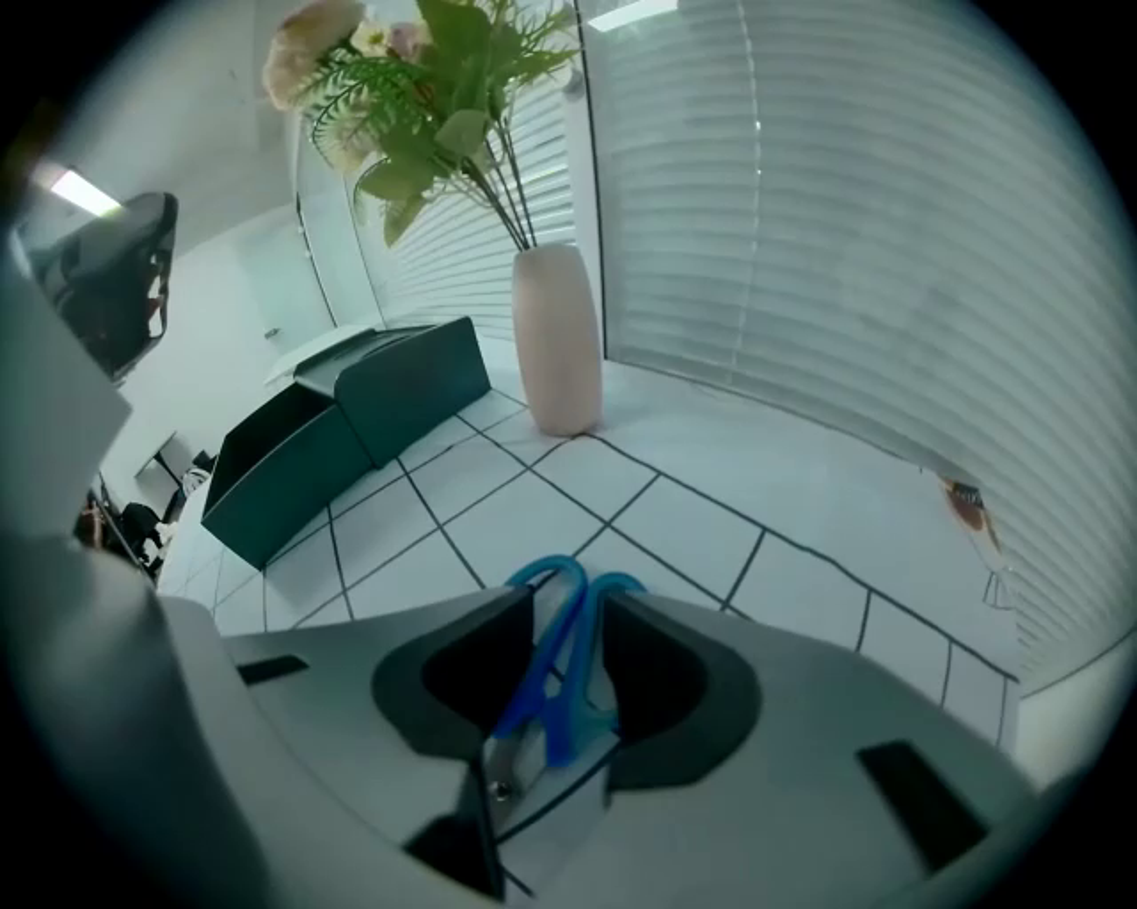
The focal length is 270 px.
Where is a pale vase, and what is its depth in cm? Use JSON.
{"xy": [560, 336], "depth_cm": 15.8}
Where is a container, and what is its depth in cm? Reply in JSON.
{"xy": [340, 434], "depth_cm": 16.1}
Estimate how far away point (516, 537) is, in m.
0.142
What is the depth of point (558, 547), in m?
0.136
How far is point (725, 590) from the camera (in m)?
0.108
